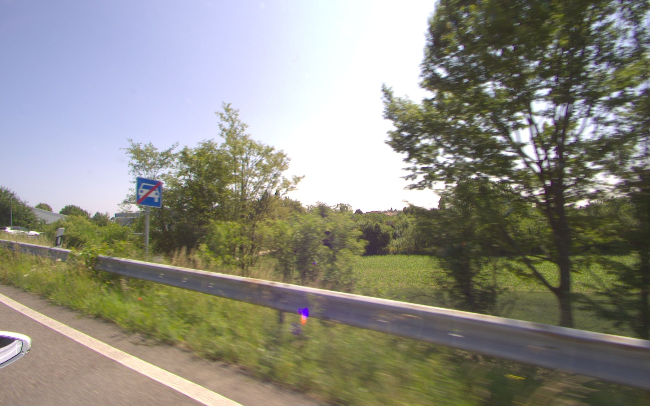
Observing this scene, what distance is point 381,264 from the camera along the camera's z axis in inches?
1613

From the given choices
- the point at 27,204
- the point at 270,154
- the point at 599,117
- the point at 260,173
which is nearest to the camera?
the point at 599,117

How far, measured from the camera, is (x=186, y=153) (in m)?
13.3

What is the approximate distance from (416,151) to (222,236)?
6271 mm

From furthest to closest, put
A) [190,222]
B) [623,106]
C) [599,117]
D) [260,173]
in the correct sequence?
[260,173] → [190,222] → [599,117] → [623,106]

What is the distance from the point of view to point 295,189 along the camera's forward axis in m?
12.5

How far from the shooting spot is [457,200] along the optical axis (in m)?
7.47

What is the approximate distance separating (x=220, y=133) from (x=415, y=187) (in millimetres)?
7474

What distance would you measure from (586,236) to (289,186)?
9.47 m

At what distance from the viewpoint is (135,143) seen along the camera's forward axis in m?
15.2

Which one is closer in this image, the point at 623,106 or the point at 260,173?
the point at 623,106

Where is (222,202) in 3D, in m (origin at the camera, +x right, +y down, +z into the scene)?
(-4.14, -0.25, 13.44)

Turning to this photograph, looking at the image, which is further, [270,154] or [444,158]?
[270,154]

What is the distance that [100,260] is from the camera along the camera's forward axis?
690cm

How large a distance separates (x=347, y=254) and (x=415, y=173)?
3.09m

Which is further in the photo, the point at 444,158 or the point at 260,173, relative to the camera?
the point at 260,173

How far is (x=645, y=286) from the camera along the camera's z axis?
4.78 meters

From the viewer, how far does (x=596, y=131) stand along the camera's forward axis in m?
7.54

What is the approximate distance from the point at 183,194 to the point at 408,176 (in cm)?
889

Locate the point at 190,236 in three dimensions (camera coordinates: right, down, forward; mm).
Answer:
(-5079, 997, 12494)

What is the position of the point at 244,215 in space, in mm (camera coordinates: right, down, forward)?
(-3377, 233, 13957)

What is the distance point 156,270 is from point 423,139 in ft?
20.4

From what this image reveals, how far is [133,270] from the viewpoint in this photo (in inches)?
237
